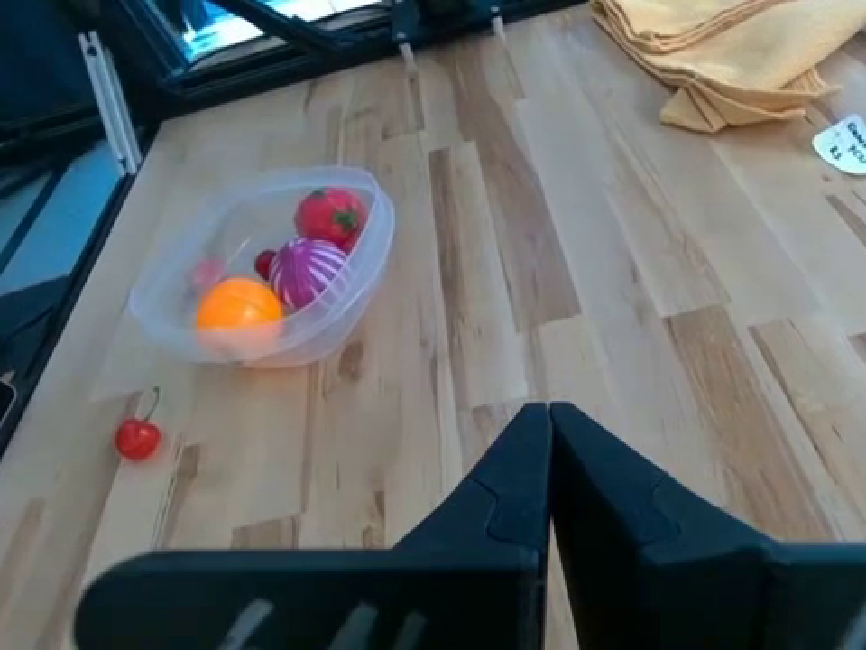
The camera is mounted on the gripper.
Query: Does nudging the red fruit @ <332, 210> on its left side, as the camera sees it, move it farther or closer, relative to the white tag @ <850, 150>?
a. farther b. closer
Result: b. closer
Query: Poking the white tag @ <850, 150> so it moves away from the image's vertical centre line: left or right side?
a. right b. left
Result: b. left
